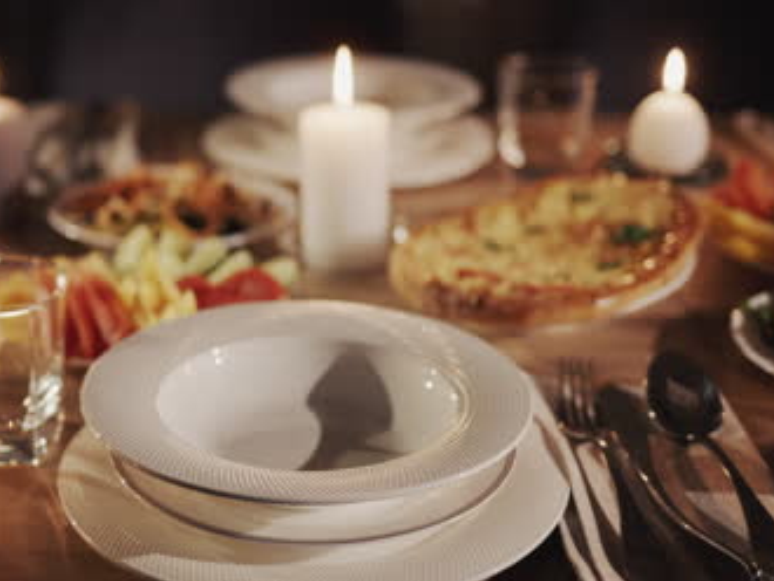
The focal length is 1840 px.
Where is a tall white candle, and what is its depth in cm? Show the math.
Location: (345, 179)
Opposite edges: (343, 45), (345, 268)
Size in pixels = sqrt((345 - 343)^2 + (268 - 45)^2) = 223 px
Actual size ≈ 16.4 cm
Depth = focal length * actual size / size in pixels = 1840 * 16.4 / 223 = 135.3 cm
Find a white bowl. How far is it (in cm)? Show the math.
Location: (308, 404)
Opposite edges: (83, 399), (528, 408)
Size in pixels = sqrt((528 - 83)^2 + (408 - 399)^2) = 445 px
Actual size ≈ 25.4 cm
Depth = focal length * actual size / size in pixels = 1840 * 25.4 / 445 = 105.0 cm
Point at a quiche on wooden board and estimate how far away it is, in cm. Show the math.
Location: (552, 254)
Opposite edges: (392, 279), (702, 226)
Size in pixels = sqrt((702 - 392)^2 + (279 - 226)^2) = 314 px
Actual size ≈ 22.3 cm
Depth = focal length * actual size / size in pixels = 1840 * 22.3 / 314 = 130.7 cm
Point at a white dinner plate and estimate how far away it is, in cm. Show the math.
Location: (313, 563)
Opposite edges: (73, 525), (542, 540)
Size in pixels = sqrt((542 - 73)^2 + (540 - 525)^2) = 469 px
Actual size ≈ 24.0 cm
Depth = focal length * actual size / size in pixels = 1840 * 24.0 / 469 = 94.2 cm
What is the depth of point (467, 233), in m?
1.355
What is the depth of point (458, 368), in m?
1.038
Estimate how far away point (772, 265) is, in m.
1.334
